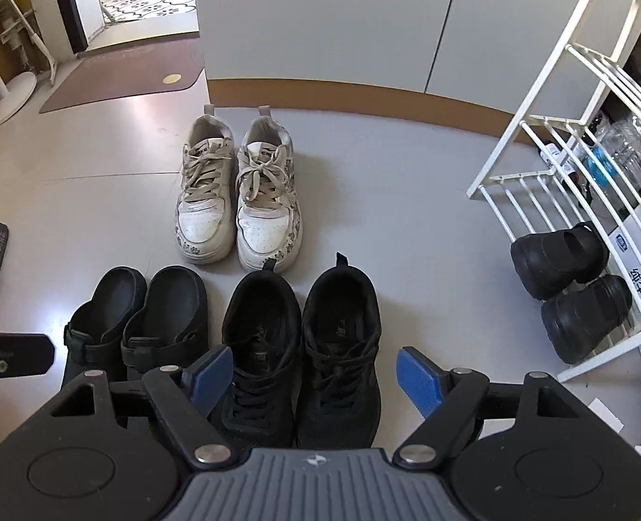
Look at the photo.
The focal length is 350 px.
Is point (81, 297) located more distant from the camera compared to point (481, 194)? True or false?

False

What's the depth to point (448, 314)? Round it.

Approximately 53 cm.

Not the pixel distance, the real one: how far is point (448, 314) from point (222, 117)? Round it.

I get 65 cm.

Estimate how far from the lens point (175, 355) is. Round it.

Point (175, 355) sits about 39 cm away.

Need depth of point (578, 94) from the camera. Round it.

Maybe 61 cm.

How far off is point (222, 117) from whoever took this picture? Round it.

Around 75 cm.

